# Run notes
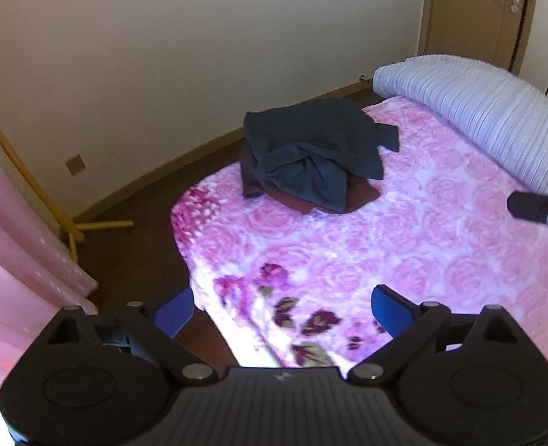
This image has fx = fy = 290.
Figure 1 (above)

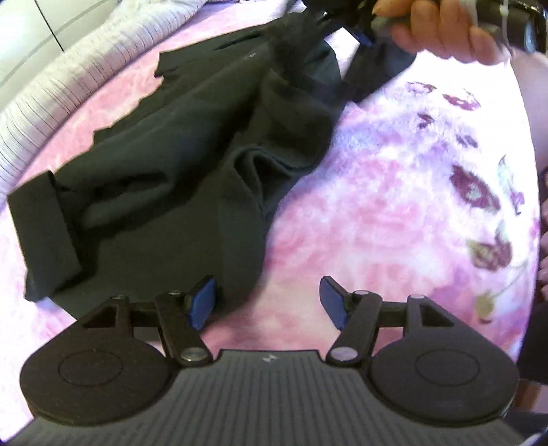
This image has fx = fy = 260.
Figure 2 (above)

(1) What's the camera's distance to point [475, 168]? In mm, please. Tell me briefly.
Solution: Around 194 millimeters.
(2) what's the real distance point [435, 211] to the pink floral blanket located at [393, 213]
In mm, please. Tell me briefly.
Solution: About 41 millimeters, straight-line.
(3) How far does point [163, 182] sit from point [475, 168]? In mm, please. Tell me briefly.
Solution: 302 millimeters or so.
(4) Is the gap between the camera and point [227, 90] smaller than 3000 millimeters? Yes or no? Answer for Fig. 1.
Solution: yes
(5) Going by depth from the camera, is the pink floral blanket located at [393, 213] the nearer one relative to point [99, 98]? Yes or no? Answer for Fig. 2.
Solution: yes
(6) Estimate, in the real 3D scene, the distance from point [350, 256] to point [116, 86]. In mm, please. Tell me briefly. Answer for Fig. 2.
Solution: approx 574 millimeters
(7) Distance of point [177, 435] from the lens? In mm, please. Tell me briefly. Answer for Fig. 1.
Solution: Somewhere near 40 millimeters.
